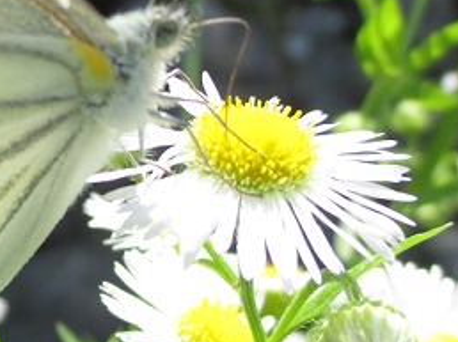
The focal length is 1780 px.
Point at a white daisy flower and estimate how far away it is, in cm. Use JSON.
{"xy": [267, 185], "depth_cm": 9.8}
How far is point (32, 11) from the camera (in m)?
0.100
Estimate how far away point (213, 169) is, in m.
0.099
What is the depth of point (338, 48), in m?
0.307
